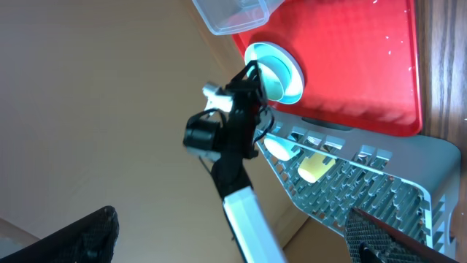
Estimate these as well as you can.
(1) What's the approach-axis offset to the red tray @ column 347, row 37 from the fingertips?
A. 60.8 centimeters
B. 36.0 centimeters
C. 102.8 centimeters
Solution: B. 36.0 centimeters
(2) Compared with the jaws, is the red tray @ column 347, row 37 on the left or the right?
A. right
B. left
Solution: A. right
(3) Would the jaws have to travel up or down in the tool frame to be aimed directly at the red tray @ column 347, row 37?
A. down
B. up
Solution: B. up
